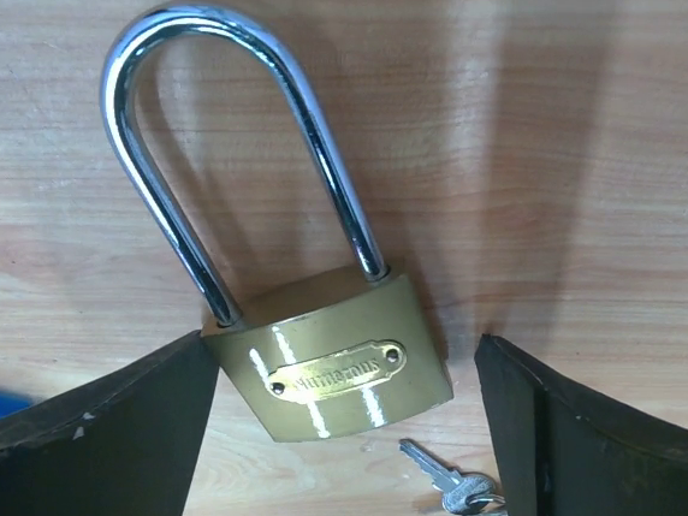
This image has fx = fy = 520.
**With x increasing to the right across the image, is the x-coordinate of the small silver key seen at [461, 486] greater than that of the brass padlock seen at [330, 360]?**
Yes.

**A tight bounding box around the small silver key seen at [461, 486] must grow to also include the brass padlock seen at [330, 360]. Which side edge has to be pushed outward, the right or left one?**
Left.

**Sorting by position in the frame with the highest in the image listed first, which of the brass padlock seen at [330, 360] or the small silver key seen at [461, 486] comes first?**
The brass padlock.

